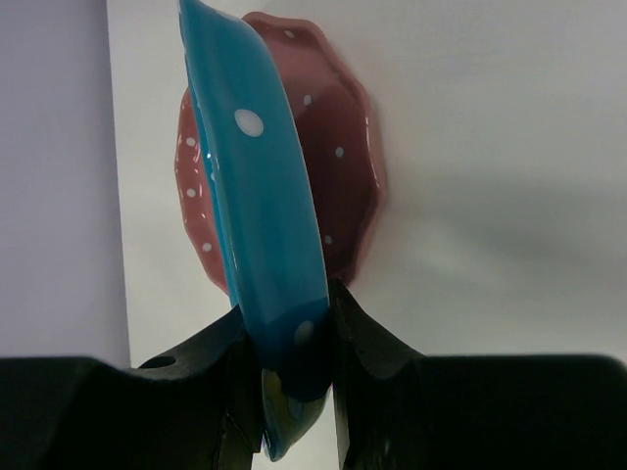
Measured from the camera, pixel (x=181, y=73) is 33.9 cm away.
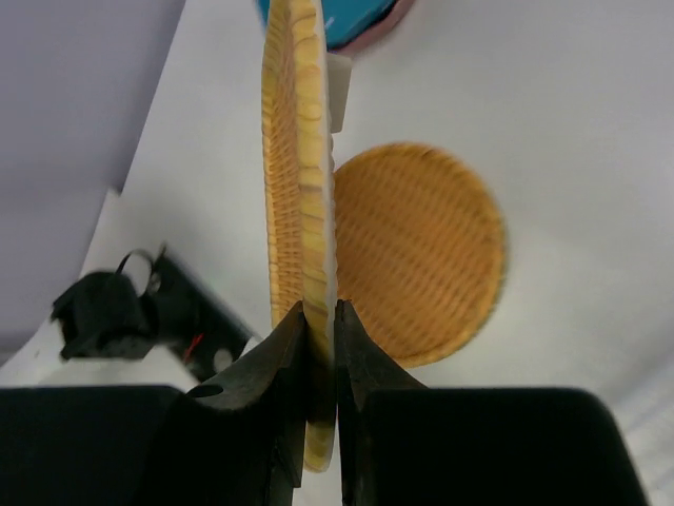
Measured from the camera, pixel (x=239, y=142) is 48.8 cm away.
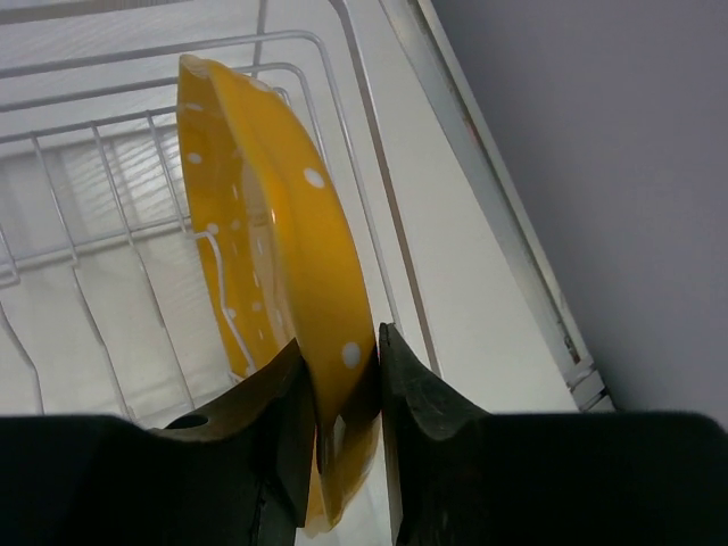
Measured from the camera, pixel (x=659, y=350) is 36.1 cm away.
